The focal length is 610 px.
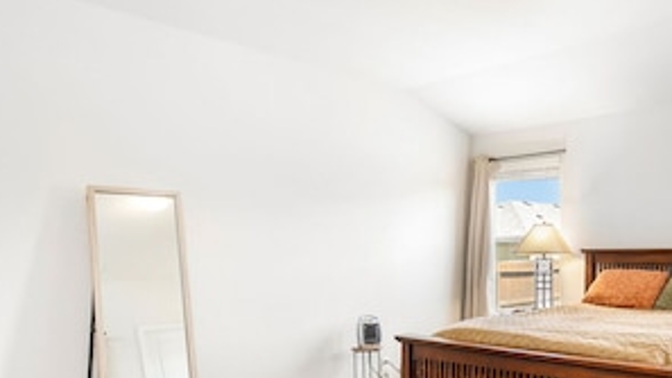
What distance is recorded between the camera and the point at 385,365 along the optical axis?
4.83m

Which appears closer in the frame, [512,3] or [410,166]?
[512,3]

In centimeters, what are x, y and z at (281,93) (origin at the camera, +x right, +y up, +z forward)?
(-32, 64, 450)

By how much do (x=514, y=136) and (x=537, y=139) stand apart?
0.82 feet

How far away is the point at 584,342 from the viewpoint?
2.53m

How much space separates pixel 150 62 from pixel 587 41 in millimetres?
2672

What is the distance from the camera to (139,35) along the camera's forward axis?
13.1 ft

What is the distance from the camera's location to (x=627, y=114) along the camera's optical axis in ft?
14.6

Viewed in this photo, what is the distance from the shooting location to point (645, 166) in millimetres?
4289

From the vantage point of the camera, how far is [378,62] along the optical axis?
4.57m

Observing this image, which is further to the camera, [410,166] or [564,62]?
[410,166]

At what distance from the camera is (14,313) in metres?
3.49

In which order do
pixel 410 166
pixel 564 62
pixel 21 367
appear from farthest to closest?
pixel 410 166 → pixel 564 62 → pixel 21 367

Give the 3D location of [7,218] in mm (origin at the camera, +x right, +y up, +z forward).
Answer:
(-1577, -175, 3514)

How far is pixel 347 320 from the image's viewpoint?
4653 mm

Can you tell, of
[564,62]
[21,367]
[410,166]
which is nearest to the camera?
[21,367]

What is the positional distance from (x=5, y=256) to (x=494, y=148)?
3.71m

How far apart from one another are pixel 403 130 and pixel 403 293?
136 cm

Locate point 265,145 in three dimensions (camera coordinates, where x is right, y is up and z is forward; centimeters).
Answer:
(-42, 27, 441)

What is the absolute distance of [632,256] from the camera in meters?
4.24

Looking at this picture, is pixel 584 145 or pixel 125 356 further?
pixel 584 145

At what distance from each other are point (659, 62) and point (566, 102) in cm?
92

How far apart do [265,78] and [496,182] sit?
225 centimetres
